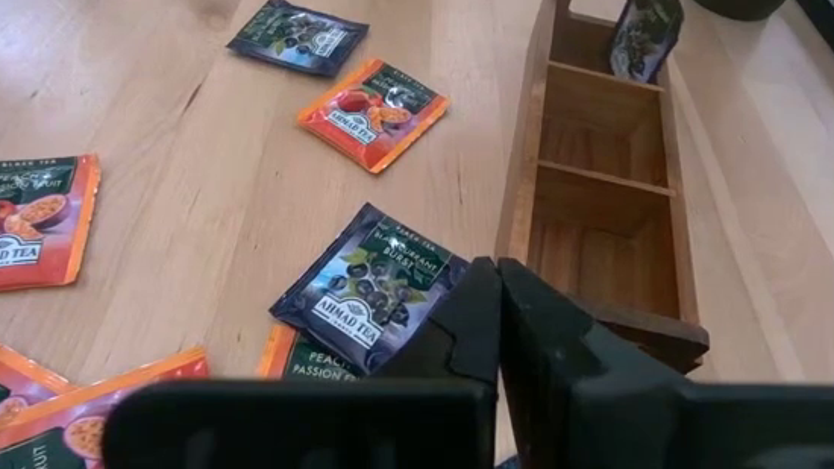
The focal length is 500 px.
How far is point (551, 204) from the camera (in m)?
0.258
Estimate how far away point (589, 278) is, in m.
0.250
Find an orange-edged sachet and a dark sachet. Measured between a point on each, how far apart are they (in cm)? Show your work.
Orange-edged sachet: pixel (378, 110), depth: about 30.6 cm
Dark sachet: pixel (369, 292), depth: about 23.4 cm
Offset across the image: about 10.0 cm
Depth offset = 30.6 - 23.4 = 7.2 cm
Straight-line distance = sqrt(offset across the image^2 + depth offset^2) = sqrt(10.0^2 + 7.2^2) = 12.3 cm
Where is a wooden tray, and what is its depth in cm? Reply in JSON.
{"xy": [593, 220], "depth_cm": 26.2}
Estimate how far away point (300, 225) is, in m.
0.257
